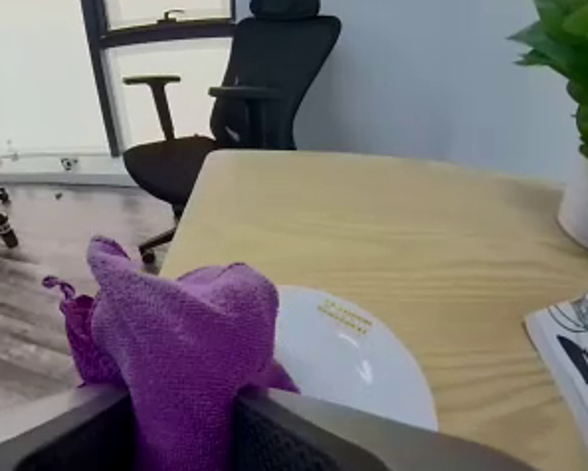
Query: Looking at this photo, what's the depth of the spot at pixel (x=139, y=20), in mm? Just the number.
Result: 1440
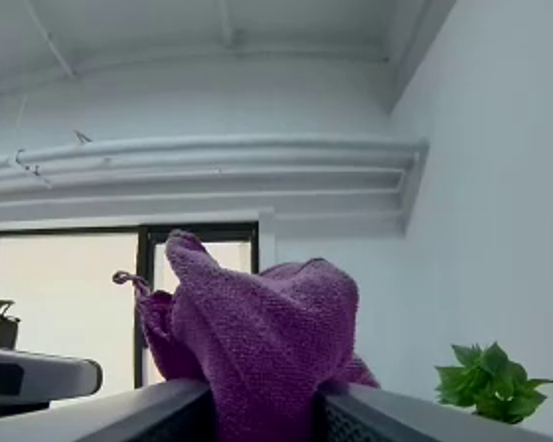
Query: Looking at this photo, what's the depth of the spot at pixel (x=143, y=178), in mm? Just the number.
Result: 2043
